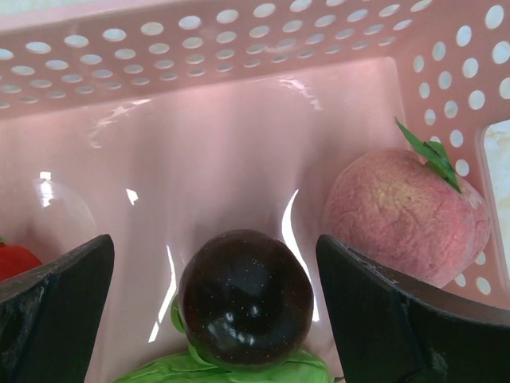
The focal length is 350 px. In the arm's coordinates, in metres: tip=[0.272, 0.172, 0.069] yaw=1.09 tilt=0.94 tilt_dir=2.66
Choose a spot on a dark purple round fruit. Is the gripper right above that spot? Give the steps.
Dark purple round fruit: pixel (245, 291)
Spot straight below the gripper: (215, 240)
Offset right in the image ≈ 0.012 m
Offset up in the image ≈ -0.019 m
Image right, in the arm's axes = (cos(yaw), sin(yaw)) = (cos(1.09), sin(1.09)) = (0.462, 0.887)
Image up, in the arm's axes = (-sin(yaw), cos(yaw)) = (-0.887, 0.462)
Move = offset right × image right + offset up × image up = 0.012 × (0.462, 0.887) + (-0.019) × (-0.887, 0.462) = (0.022, 0.002) m
Goal = tip + move = (0.272, 0.172) + (0.022, 0.002) = (0.294, 0.174) m
Length of the move = √(0.022² + 0.002²) = 0.022 m
Lined up (within 0.02 m)? 0.022 ≥ 0.02, so no
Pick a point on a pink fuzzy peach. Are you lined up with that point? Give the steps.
Pink fuzzy peach: pixel (417, 225)
Spot straight below the gripper: (215, 240)
Offset right in the image ≈ 0.079 m
Offset up in the image ≈ 0.007 m
Image right, in the arm's axes = (cos(yaw), sin(yaw)) = (cos(1.09), sin(1.09)) = (0.462, 0.887)
Image up, in the arm's axes = (-sin(yaw), cos(yaw)) = (-0.887, 0.462)
Move = offset right × image right + offset up × image up = 0.079 × (0.462, 0.887) + 0.007 × (-0.887, 0.462) = (0.030, 0.073) m
Goal = tip + move = (0.272, 0.172) + (0.030, 0.073) = (0.302, 0.245) m
Length of the move = √(0.030² + 0.073²) = 0.079 m
Lined up (within 0.02 m)? 0.079 ≥ 0.02, so no
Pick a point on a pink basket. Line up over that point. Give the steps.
Pink basket: pixel (159, 123)
Spot straight below the gripper: (215, 240)
Offset right in the image ≈ -0.033 m
Offset up in the image ≈ 0.064 m
Image right, in the arm's axes = (cos(yaw), sin(yaw)) = (cos(1.09), sin(1.09)) = (0.462, 0.887)
Image up, in the arm's axes = (-sin(yaw), cos(yaw)) = (-0.887, 0.462)
Move = offset right × image right + offset up × image up = -0.033 × (0.462, 0.887) + 0.064 × (-0.887, 0.462) = (-0.072, 0.000) m
Goal = tip + move = (0.272, 0.172) + (-0.072, 0.000) = (0.200, 0.172) m
Length of the move = √((-0.072)² + 0.000²) = 0.072 m
Lined up to begin with (within 0.02 m)? 0.072 ≥ 0.02, so no
